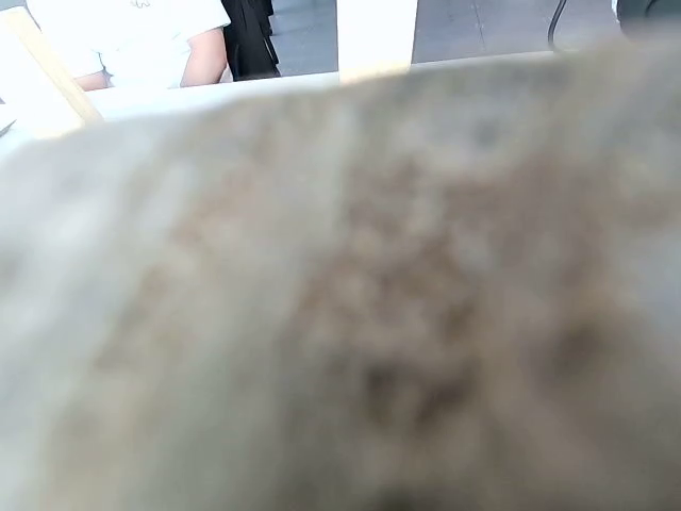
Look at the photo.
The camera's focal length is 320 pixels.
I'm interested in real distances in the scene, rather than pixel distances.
Prompt: how far away is point (474, 232) from point (35, 442)
No need to be exact.
Response: 11 centimetres

Prompt: If I'm looking through this camera, how far away is point (26, 393)? No need to be exact.
Response: 6 centimetres

Prompt: how far point (27, 382) from point (611, 244)
No need to be exact.
Response: 12 centimetres

Prompt: Depth reading at point (611, 244)? No need to be exact.
Response: 6 centimetres

Prompt: Does point (35, 442) sit beyond the 3 centimetres mark from the camera?
Response: yes

Prompt: What's the depth to point (437, 481)? No need to be exact.
Response: 6 centimetres

